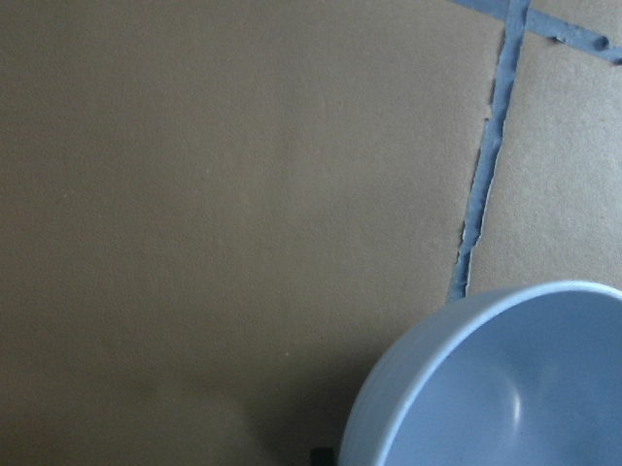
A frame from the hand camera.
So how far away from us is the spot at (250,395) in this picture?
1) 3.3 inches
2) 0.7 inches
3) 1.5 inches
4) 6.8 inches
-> 4
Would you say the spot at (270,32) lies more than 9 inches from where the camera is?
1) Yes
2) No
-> 2
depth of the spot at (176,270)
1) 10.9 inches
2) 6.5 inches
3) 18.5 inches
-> 2
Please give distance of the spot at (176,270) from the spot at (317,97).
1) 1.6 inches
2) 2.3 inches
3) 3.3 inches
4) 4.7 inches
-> 3
